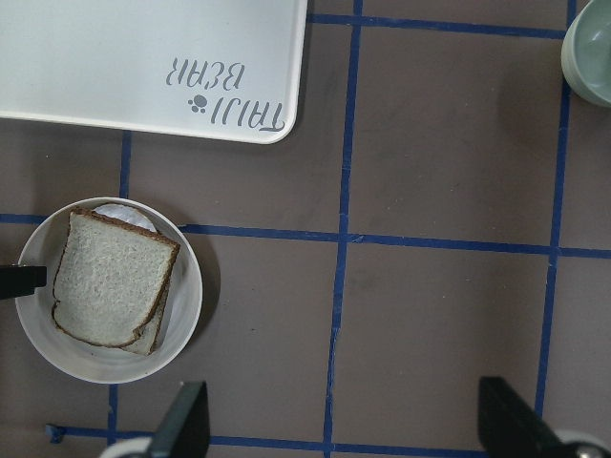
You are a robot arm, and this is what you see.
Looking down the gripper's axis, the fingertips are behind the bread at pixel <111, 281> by 11.5 inches.
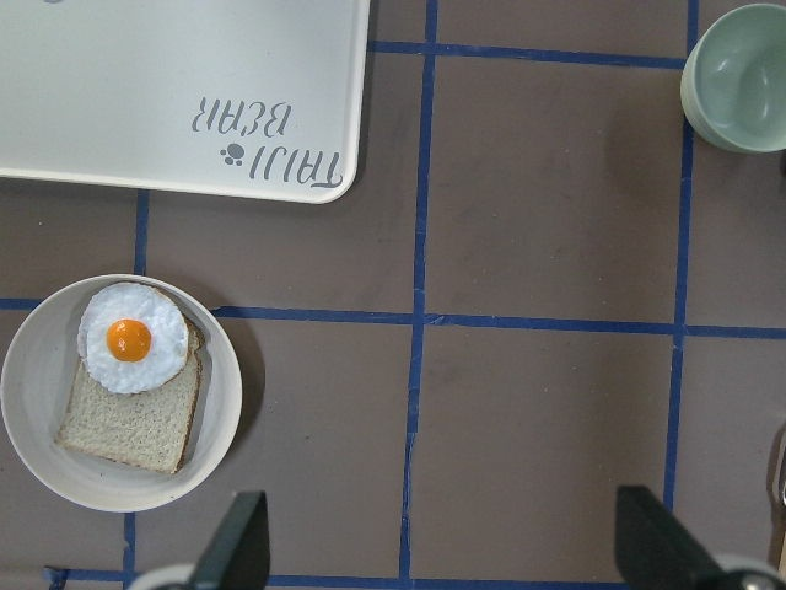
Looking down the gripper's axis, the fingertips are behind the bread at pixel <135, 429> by 12.4 inches.
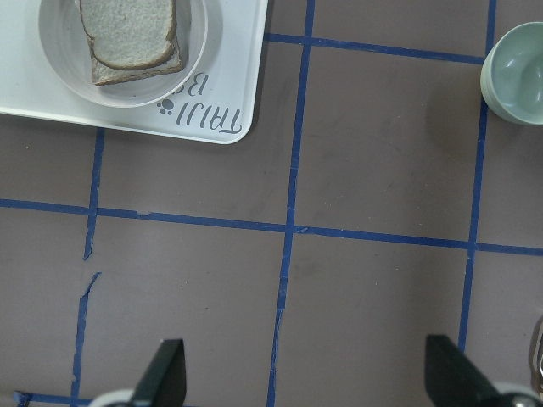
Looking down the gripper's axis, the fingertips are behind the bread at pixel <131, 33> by 12.4 inches.
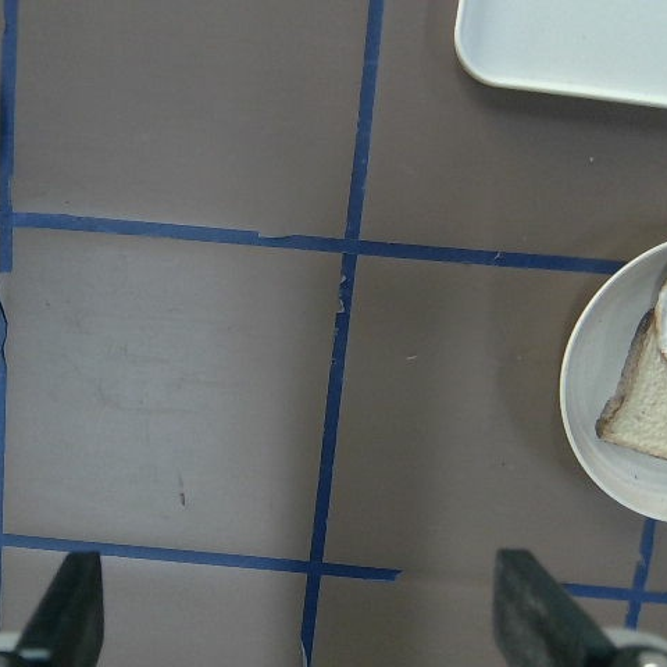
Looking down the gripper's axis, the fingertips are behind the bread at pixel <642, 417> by 11.0 inches.
